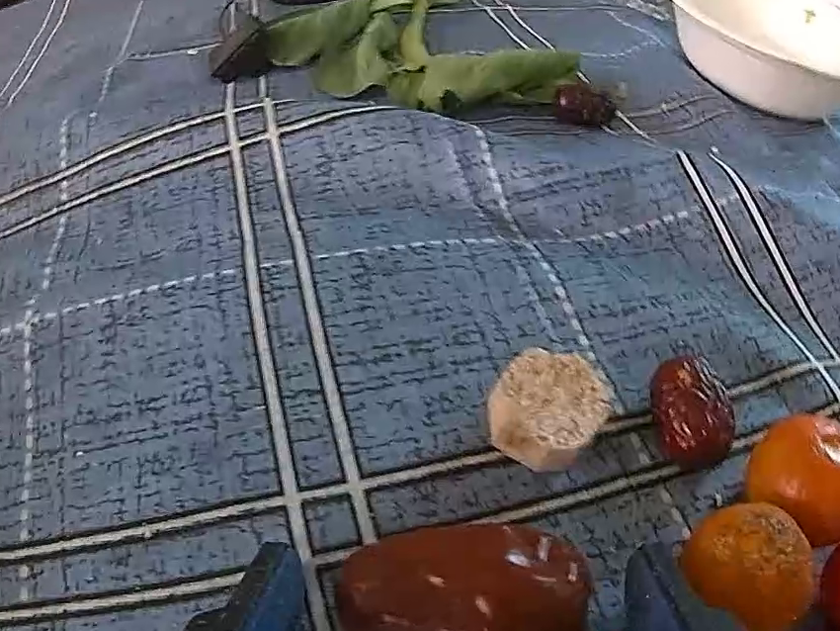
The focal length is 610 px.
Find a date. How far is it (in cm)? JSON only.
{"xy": [582, 103], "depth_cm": 23.3}
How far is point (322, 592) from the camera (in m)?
0.120
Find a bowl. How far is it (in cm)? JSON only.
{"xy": [775, 24], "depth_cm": 29.7}
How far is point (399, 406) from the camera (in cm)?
14.7
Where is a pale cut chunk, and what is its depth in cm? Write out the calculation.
Pixel: (549, 408)
Edges: (517, 462), (577, 354)
Size in pixels = √((577 - 517)² + (462 - 354)²) = 124 px
Real size ≈ 2.9 cm
Distance = focal length × real size / size in pixels = 610 × 2.9 / 124 = 14.3 cm
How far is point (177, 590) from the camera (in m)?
0.116
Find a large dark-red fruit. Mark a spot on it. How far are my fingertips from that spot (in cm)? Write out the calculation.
Where the fingertips would meet: pixel (464, 552), depth ≈ 13.1 cm
Large dark-red fruit: pixel (463, 602), depth ≈ 10.1 cm
Ahead = object depth - fingertip depth = 10.1 - 13.1 = -3.0 cm
Right of the fingertips ≈ 0.0 cm
Down from the fingertips ≈ 0.1 cm
Straight-line distance = √(ahead² + right² + down²) = √((-3.0)² + 0.0² + 0.1²) = 3.0 cm
